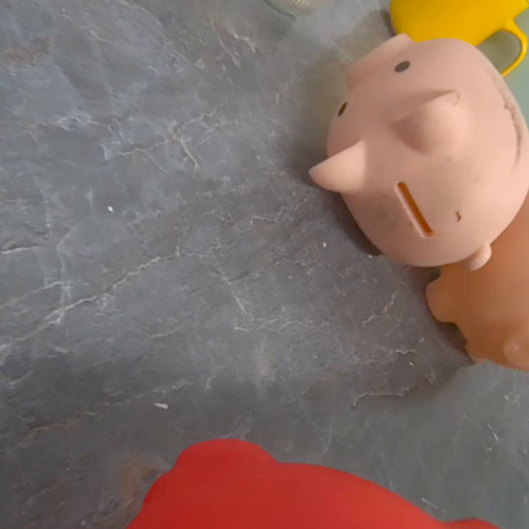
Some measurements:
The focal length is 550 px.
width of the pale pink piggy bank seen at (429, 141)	4.1 inches
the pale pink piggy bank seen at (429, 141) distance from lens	10.3 inches
